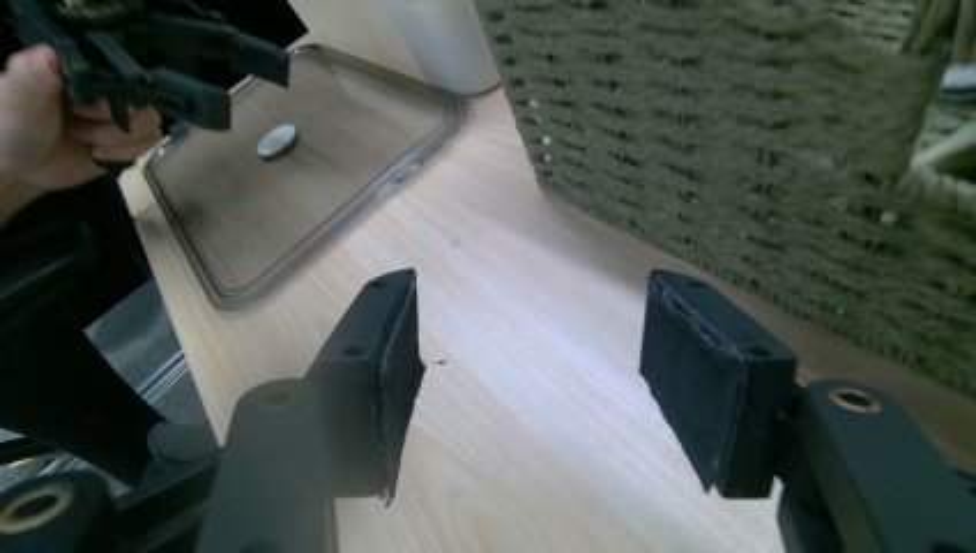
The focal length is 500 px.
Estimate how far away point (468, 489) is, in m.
0.18
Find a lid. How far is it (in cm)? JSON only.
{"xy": [256, 206], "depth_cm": 35.8}
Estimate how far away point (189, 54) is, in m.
0.31
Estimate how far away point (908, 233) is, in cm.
12.4
